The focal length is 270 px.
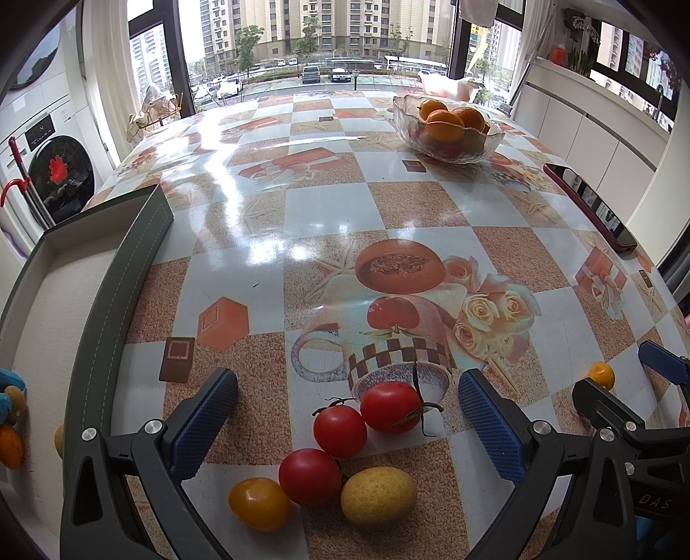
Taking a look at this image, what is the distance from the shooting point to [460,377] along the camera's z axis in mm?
108

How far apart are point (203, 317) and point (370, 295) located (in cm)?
9.2

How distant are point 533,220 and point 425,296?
0.489 feet

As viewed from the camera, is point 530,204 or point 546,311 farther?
point 530,204

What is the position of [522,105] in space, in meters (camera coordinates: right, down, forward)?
(1.202, -1.303, 1.176)

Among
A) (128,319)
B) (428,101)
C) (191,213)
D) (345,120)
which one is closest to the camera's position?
(128,319)

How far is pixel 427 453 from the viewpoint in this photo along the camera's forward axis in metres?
0.09

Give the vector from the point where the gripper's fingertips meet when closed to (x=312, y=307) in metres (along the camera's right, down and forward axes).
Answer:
(-0.018, -0.028, 0.005)

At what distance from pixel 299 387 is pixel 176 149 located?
38.4 centimetres

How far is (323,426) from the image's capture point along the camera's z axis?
8.8cm

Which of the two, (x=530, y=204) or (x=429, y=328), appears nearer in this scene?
(x=429, y=328)

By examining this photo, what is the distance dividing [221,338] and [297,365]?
43mm

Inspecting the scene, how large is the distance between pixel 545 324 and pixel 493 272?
4.8 cm

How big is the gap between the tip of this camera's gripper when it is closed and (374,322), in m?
0.03

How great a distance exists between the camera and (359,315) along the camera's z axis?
0.13 meters

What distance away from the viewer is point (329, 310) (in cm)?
13.5

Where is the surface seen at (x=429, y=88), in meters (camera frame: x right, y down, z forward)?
(0.477, -1.201, 1.155)

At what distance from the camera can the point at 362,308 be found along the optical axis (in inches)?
5.34

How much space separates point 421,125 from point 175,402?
0.28 metres

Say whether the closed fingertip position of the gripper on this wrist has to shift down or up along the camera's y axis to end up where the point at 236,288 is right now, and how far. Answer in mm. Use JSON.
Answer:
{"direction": "up", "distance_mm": 38}

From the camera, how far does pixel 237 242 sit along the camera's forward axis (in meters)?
0.16

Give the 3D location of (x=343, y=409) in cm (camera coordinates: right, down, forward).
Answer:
(-0.1, 4.3, 9.2)

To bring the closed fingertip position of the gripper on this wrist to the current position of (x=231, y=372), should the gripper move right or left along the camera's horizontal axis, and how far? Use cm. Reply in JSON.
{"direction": "left", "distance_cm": 5.0}

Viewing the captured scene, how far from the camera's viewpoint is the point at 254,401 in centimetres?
10.7

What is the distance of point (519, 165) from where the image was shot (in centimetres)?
26.2

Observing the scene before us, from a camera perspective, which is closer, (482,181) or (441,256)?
(441,256)

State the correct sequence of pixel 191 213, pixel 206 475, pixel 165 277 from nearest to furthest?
pixel 206 475
pixel 165 277
pixel 191 213
